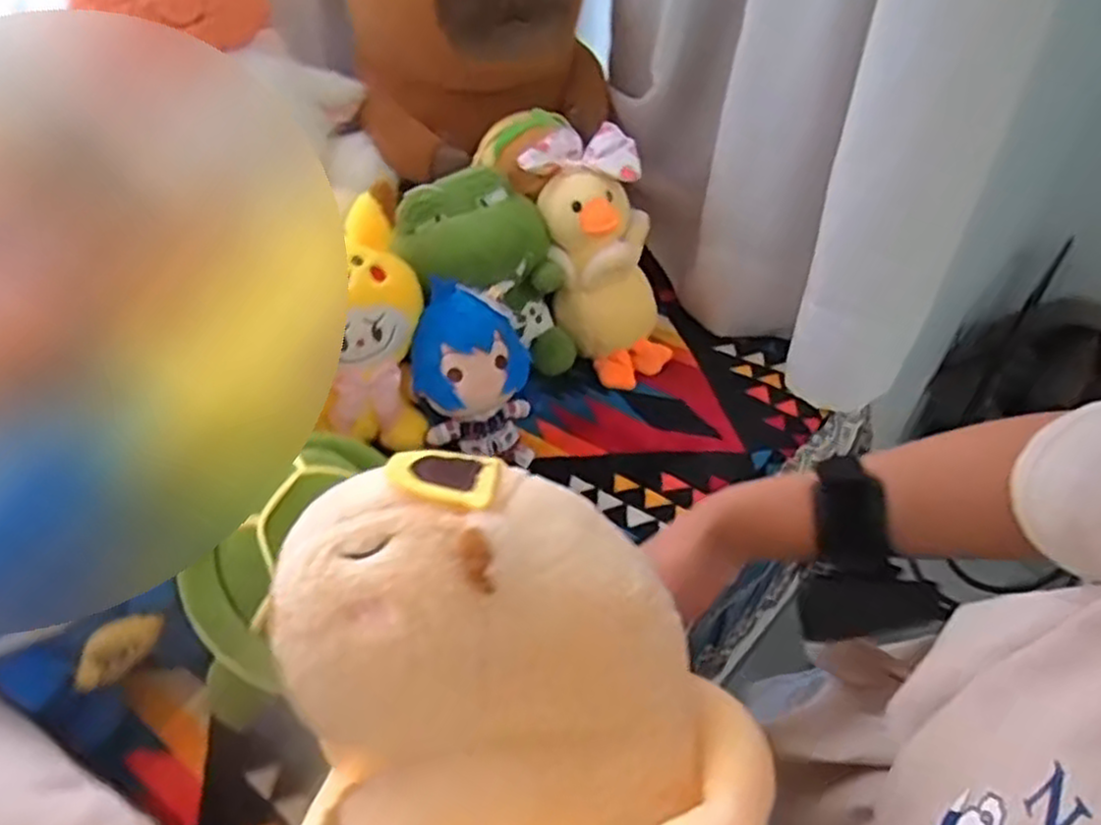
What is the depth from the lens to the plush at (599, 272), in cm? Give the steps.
Edge pixels: (570, 128), (633, 388)
Actual size across the line of sight ≈ 26.9 cm
Apparent size = √((633 - 570)² + (388 - 128)²) = 268 px
Focal length ≈ 740 px
Distance from the camera = focal length × actual size / apparent size = 740 × 26.9 / 268 = 74.3 cm
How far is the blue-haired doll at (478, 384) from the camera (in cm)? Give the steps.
Edge pixels: (463, 284), (468, 454)
Actual size across the line of sight ≈ 16.0 cm
Apparent size = √((468 - 463)² + (454 - 284)²) = 170 px
Distance from the camera = focal length × actual size / apparent size = 740 × 16.0 / 170 = 69.6 cm
